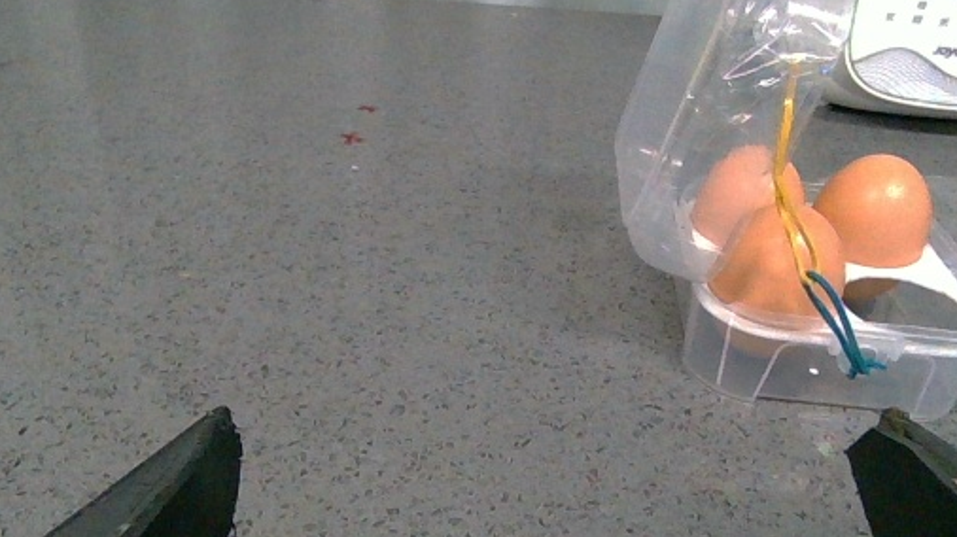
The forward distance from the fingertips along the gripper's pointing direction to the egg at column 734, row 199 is 5.6 inches.
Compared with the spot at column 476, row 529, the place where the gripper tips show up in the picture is higher.
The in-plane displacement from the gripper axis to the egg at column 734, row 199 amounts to 2.8 inches to the right and 1.1 inches down.
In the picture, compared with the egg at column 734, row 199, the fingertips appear lower.
